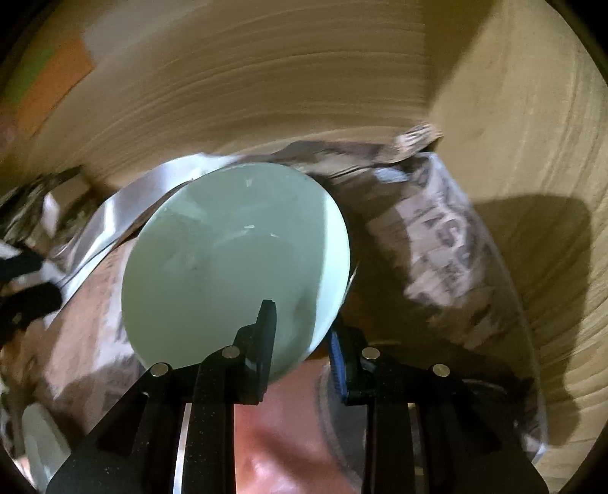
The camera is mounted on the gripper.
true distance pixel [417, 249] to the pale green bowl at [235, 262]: 15.0 centimetres
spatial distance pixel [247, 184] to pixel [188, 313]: 10.5 centimetres
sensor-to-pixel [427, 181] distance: 20.0 centimetres
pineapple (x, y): Can't see any pineapple
